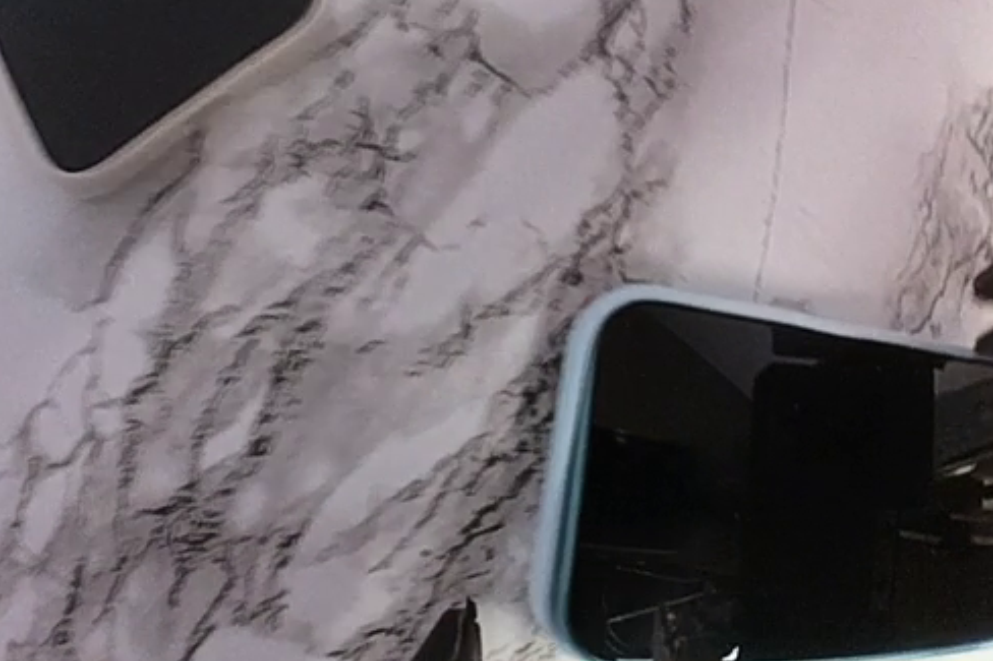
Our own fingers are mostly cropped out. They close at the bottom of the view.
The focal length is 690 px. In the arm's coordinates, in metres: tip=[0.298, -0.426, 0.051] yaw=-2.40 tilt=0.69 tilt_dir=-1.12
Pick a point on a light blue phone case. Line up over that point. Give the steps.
Light blue phone case: at (558, 511)
Spot straight below the gripper: (539, 607)
Error right in the image ≈ 0.004 m
Error up in the image ≈ 0.018 m
Image right, in the arm's axes = (cos(yaw), sin(yaw)) = (cos(-2.40), sin(-2.40)) = (-0.737, -0.675)
Image up, in the arm's axes = (-sin(yaw), cos(yaw)) = (0.675, -0.737)
Move = error right × image right + error up × image up = 0.004 × (-0.737, -0.675) + 0.018 × (0.675, -0.737) = (0.009, -0.016) m
Goal = tip + move = (0.298, -0.426) + (0.009, -0.016) = (0.307, -0.442) m
Length of the move = √(0.009² + (-0.016)²) = 0.018 m
Lined up to begin with (within 0.02 m)? 0.018 < 0.02, so yes
